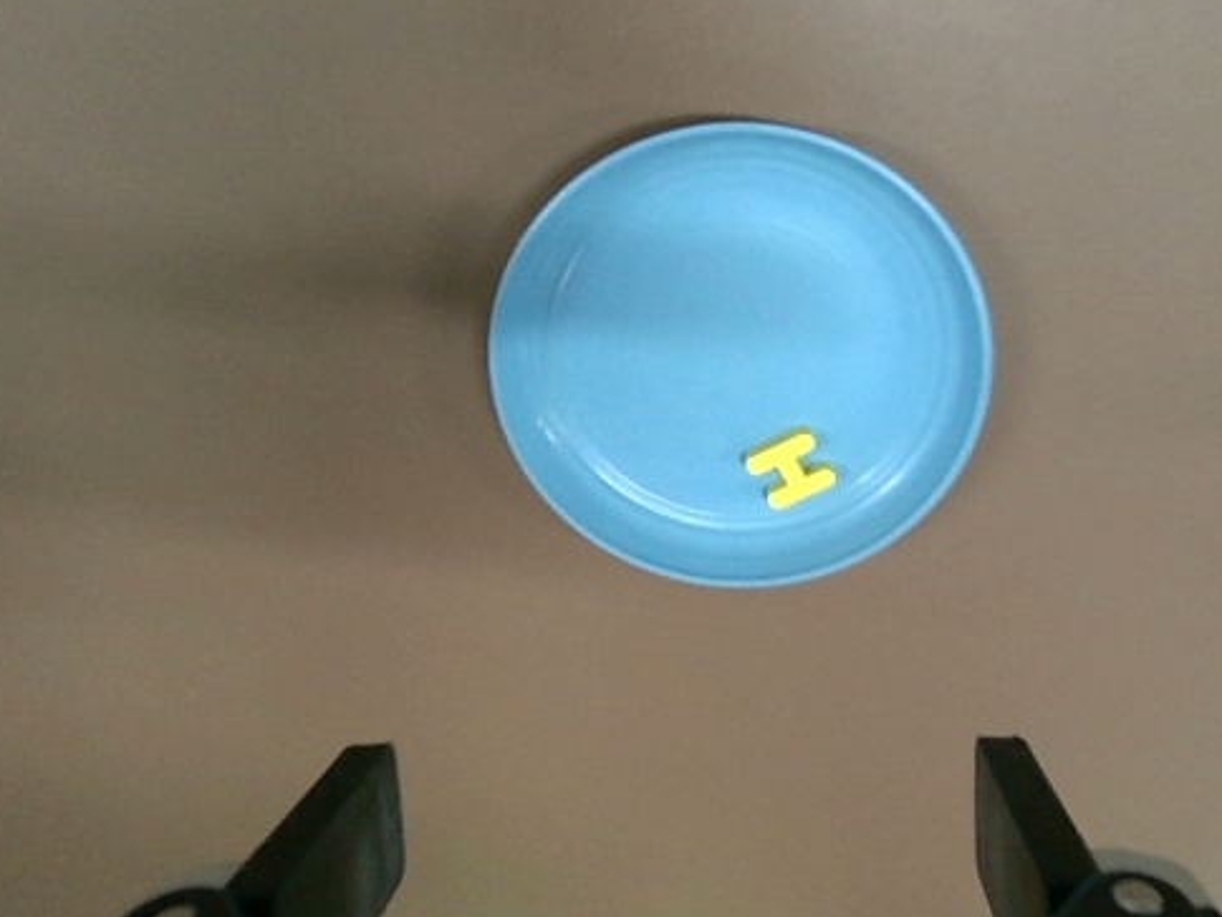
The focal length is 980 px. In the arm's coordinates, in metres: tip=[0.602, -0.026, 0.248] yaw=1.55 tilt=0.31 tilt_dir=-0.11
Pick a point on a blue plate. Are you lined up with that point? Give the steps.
Blue plate: pixel (741, 324)
Spot straight below the gripper: (737, 290)
Error right in the image ≈ 0.000 m
Error up in the image ≈ -0.015 m
Image right, in the arm's axes = (cos(yaw), sin(yaw)) = (cos(1.55), sin(1.55)) = (0.021, 1.000)
Image up, in the arm's axes = (-sin(yaw), cos(yaw)) = (-1.000, 0.021)
Move = error right × image right + error up × image up = 0.000 × (0.021, 1.000) + (-0.015) × (-1.000, 0.021) = (0.015, 0.000) m
Target = tip + move = (0.602, -0.026) + (0.015, 0.000) = (0.617, -0.026) m
Length of the move = √(0.015² + 0.000²) = 0.015 m
Lined up (within 0.02 m)? 0.015 < 0.02, so yes
